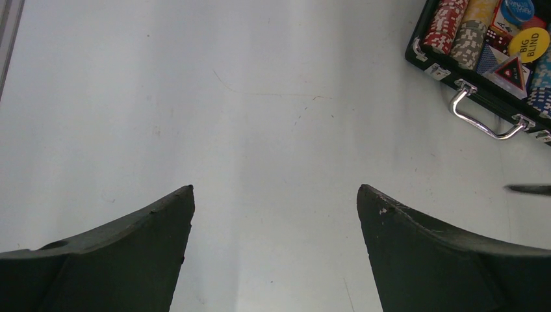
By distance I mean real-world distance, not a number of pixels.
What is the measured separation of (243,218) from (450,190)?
0.298 m

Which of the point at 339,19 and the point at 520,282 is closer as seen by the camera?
the point at 520,282

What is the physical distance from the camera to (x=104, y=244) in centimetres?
7.5

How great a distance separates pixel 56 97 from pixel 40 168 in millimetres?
83

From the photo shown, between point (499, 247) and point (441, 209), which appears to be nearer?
point (499, 247)

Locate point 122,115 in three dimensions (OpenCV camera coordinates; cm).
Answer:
(-18.5, -4.9, 33.2)

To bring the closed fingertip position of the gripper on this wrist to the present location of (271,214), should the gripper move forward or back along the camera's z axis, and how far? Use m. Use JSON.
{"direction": "forward", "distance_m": 0.197}

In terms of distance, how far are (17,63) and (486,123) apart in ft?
2.094

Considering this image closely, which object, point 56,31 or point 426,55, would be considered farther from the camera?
point 426,55

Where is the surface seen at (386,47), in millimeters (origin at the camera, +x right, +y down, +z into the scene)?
(165, -165, 419)

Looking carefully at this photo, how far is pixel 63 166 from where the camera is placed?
311mm

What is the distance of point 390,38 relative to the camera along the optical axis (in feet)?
1.386

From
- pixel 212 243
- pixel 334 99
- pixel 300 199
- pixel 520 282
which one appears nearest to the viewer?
pixel 520 282

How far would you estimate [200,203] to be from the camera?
33.3cm

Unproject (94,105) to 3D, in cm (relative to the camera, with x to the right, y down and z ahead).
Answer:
(-21.6, -6.0, 32.8)

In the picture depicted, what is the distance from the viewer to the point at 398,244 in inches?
3.87

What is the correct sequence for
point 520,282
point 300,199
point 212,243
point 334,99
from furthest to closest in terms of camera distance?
point 334,99, point 300,199, point 212,243, point 520,282

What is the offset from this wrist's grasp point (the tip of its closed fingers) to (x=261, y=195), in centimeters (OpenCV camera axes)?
(-1.8, 2.9, 19.9)

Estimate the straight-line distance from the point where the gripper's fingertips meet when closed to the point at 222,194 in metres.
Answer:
0.203

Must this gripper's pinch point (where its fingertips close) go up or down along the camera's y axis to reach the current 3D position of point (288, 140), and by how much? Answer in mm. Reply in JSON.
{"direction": "up", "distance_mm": 40}

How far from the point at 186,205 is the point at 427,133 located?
384 millimetres

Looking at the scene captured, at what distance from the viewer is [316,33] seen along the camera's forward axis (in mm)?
400

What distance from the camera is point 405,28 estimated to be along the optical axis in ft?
1.415

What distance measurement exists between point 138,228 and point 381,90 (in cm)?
39.0

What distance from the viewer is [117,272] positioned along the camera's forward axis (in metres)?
0.078

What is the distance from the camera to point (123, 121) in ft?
1.086

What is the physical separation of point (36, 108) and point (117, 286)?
0.342 m
